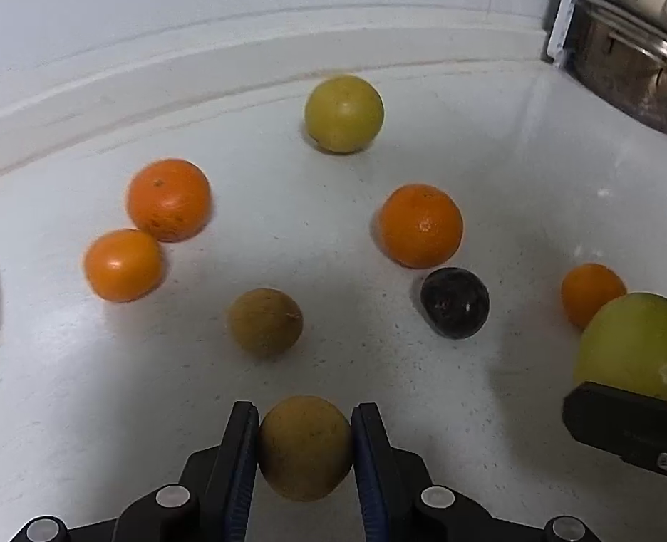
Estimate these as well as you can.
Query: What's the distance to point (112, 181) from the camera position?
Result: 0.238 meters
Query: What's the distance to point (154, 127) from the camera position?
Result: 0.284 meters
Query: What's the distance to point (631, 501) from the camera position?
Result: 0.133 meters
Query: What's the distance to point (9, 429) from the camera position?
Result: 0.129 meters
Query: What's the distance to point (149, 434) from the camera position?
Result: 0.139 meters
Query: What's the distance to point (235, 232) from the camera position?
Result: 0.214 meters
